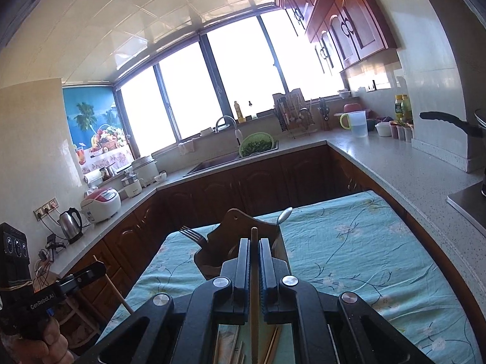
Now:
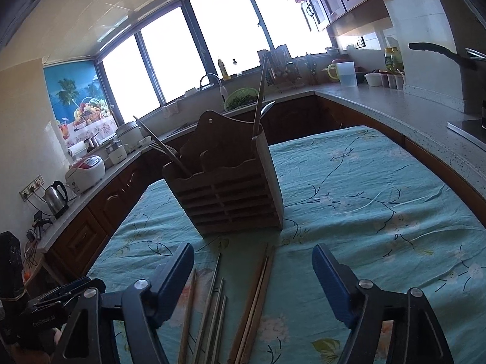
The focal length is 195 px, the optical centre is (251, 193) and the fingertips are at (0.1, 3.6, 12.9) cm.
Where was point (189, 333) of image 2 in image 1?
out of view
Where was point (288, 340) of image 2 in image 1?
out of view
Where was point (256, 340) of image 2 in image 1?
out of view
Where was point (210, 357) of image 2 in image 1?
out of view
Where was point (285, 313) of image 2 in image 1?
out of view
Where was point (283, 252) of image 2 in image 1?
[290, 324]
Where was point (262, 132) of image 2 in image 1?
[279, 234]
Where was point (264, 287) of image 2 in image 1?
[273, 350]
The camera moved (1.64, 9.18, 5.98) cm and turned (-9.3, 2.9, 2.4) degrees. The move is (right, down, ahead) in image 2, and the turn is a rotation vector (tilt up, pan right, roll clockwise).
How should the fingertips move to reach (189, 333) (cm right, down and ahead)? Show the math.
Same point in image 1: out of view, so can't triangulate
Depth ≈ 16.5 cm
Right of the camera ≈ -6.8 cm
Down from the camera ≈ 15.5 cm
From the fingertips = (right, down, depth) − fingertips = (-6.8, 15.5, 16.5) − (0.1, 3.6, 12.9) = (-6.9, 11.9, 3.6) cm
Between the fingers? no
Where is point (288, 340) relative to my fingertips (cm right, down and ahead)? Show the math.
Same point in image 1: out of view, so can't triangulate
Depth ≈ 13.7 cm
Right of the camera ≈ 3.4 cm
Down from the camera ≈ 13.4 cm
From the fingertips = (right, down, depth) − fingertips = (3.4, 13.4, 13.7) − (0.1, 3.6, 12.9) = (3.3, 9.8, 0.8) cm
Between the fingers? no
